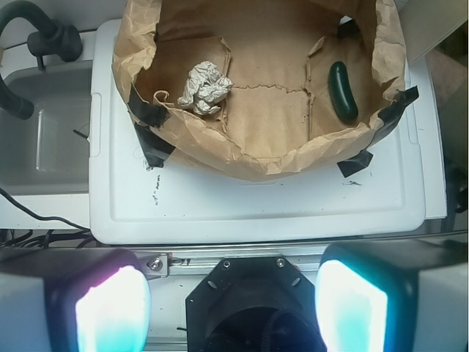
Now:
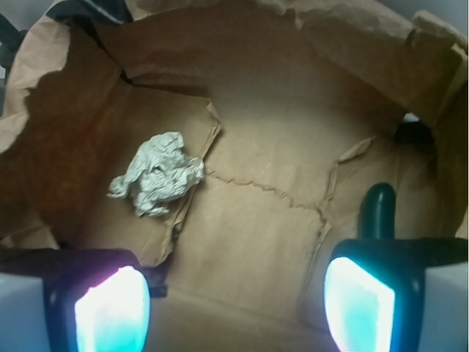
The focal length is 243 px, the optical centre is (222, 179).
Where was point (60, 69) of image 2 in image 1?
[158, 22]
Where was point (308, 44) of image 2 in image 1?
out of view
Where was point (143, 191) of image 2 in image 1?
[201, 98]
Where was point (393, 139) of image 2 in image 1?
[336, 37]
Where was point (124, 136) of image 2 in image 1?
[165, 78]
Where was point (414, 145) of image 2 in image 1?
[349, 36]
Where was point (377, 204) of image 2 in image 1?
[336, 73]
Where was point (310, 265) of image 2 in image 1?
[308, 122]
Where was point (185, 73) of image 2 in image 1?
[197, 24]
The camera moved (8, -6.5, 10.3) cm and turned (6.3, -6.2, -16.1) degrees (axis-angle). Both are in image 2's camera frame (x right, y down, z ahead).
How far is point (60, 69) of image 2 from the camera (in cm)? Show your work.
In image 1: (158, 22)
Lens distortion: too large to triangulate
Estimated depth ≈ 10.6 cm
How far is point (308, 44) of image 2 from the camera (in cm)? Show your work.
In image 1: out of view, so can't triangulate
Estimated depth ≈ 13.9 cm
